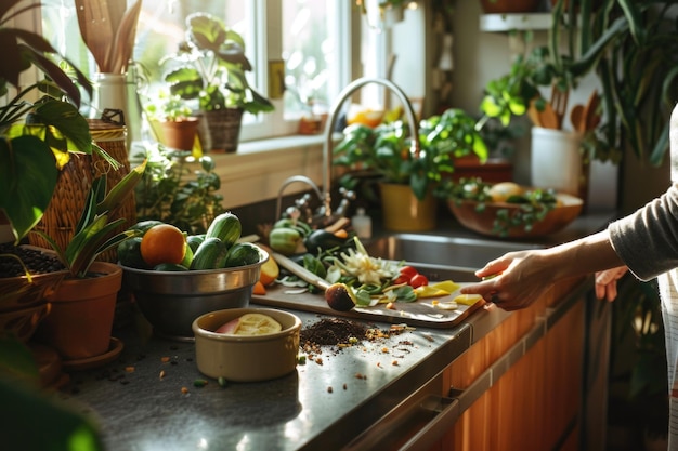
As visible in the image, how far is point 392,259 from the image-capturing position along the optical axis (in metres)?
2.61

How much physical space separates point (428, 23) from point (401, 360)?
1.97 meters

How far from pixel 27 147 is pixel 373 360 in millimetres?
641

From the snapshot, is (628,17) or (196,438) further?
(628,17)

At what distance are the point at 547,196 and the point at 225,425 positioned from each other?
158 centimetres

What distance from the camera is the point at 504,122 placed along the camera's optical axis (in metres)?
2.93

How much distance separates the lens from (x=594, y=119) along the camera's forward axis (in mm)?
2939

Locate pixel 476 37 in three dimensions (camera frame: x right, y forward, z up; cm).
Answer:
(49, 329, 68)

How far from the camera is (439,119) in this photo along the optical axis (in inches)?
110

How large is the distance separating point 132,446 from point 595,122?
7.21ft

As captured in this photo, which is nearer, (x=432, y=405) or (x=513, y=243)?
(x=432, y=405)

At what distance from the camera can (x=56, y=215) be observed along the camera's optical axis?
1.56 m

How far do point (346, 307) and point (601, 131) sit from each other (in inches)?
59.1

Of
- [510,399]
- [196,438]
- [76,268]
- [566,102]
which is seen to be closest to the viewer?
[196,438]

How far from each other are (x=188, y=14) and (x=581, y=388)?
1533mm

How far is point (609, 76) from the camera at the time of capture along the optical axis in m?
2.83

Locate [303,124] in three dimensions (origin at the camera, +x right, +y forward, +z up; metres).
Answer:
(-0.11, 2.80, 0.31)

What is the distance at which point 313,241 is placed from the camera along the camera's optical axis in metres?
2.11

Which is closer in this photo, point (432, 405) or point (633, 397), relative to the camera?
point (432, 405)

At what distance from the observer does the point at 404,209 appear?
270 centimetres

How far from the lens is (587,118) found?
292cm

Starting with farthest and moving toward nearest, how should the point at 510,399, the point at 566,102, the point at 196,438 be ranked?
the point at 566,102, the point at 510,399, the point at 196,438

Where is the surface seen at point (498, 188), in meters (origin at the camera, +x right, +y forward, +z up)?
(0.46, 2.65, 0.11)
